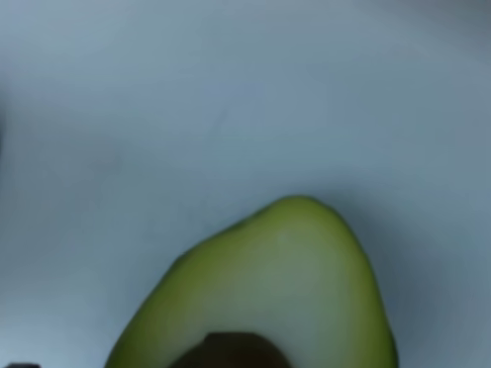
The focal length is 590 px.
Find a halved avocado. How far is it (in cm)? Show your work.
Position in the image: (255, 346)
Edges: (122, 335), (391, 335)
Apparent size = 391 - 122 = 269 px
Actual size: about 6.1 cm
Depth = focal length * actual size / apparent size = 590 * 6.1 / 269 = 13.4 cm
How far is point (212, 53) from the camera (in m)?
0.159
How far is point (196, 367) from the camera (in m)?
0.124
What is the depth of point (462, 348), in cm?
16.2
